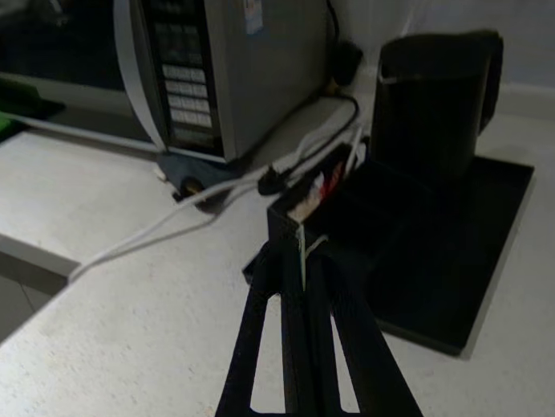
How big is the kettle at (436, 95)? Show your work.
Actual size ≈ 16.8 cm
Endpoints: (427, 184), (443, 34)
Apparent size = √((443 − 427)² + (184 − 34)²) = 151 px
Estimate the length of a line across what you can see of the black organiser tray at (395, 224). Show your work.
Actual size ≈ 20.2 cm
Endpoints: (327, 198), (497, 264)
Apparent size = √((497 − 327)² + (264 − 198)²) = 182 px
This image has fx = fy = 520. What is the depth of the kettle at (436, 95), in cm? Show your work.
Distance from the camera = focal length × actual size / apparent size = 520 × 16.8 / 151 = 57.9 cm
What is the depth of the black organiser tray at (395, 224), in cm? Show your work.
Distance from the camera = focal length × actual size / apparent size = 520 × 20.2 / 182 = 57.7 cm
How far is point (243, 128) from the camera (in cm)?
72.1
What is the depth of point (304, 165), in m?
0.764
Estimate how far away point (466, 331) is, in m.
0.496
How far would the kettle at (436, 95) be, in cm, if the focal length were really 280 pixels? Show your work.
Distance from the camera = focal length × actual size / apparent size = 280 × 16.8 / 151 = 31.2 cm
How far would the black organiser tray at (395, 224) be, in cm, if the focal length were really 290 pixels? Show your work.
Distance from the camera = focal length × actual size / apparent size = 290 × 20.2 / 182 = 32.2 cm
